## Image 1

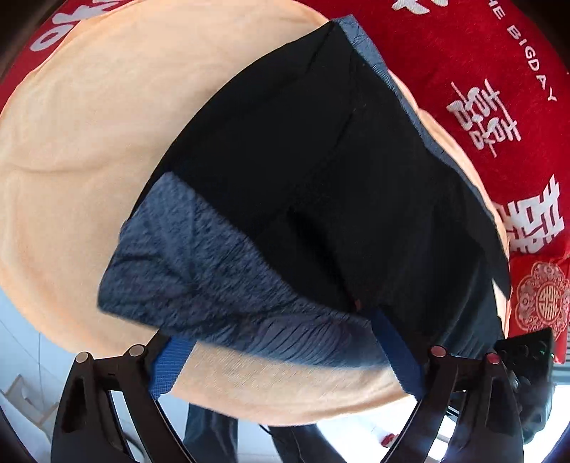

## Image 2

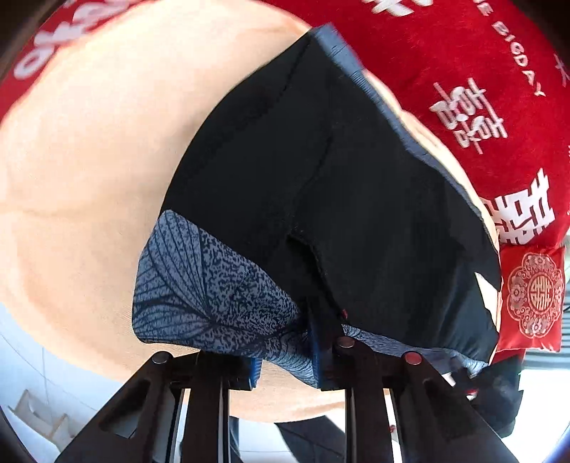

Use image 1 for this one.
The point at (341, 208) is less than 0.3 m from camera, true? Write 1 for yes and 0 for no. 1
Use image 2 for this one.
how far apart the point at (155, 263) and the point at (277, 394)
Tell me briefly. About 0.152 m, straight-line.
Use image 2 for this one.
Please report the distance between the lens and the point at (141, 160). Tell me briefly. Depth: 0.109 m.
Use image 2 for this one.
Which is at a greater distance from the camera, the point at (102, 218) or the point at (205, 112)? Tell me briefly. Farther: the point at (205, 112)
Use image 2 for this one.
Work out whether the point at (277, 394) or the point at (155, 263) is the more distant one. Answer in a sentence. The point at (277, 394) is the more distant one.
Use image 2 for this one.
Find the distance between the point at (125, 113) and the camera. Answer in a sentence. The depth is 0.103 m.
